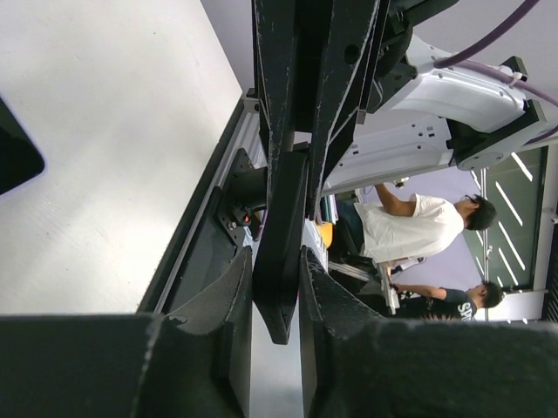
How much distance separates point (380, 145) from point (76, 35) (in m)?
0.384

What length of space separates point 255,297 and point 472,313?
135.43 inches

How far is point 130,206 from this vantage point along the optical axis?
35.4 centimetres

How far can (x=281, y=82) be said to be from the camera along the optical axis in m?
0.167

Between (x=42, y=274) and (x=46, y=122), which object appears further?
(x=46, y=122)

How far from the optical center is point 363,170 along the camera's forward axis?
0.496 meters

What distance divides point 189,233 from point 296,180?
32.5 centimetres

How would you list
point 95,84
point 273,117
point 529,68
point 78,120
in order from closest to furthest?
point 273,117 → point 78,120 → point 95,84 → point 529,68

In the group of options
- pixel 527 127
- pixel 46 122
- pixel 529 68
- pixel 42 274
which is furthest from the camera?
pixel 529 68

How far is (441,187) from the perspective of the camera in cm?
362.2

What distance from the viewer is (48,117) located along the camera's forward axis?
0.935ft

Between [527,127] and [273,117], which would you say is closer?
[273,117]

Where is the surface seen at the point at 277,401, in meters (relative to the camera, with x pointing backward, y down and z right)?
(-0.573, 0.316, -0.007)

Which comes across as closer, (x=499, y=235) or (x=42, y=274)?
(x=42, y=274)

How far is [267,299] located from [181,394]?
0.247 feet

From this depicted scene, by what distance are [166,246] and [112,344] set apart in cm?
38.3

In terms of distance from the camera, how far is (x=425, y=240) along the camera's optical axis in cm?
214.3

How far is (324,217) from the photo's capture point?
1.137 m

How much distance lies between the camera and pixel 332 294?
91 millimetres

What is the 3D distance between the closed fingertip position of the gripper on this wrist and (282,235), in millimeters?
19

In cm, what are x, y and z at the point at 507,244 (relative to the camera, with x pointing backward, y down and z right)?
(-426.3, 37.6, 284.8)

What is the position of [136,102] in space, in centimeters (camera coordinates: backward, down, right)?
(-39.8, -13.1, -17.0)

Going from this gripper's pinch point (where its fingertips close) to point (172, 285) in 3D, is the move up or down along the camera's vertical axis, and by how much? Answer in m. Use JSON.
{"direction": "down", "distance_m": 0.064}

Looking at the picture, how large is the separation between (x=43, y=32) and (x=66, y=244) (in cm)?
18.9

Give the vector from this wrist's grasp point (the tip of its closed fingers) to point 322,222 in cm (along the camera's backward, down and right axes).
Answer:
(-98.4, 1.0, 13.6)

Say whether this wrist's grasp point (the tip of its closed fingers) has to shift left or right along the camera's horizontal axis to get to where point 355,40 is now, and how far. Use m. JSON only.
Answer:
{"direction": "right", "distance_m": 0.037}

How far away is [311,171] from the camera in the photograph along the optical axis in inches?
6.52
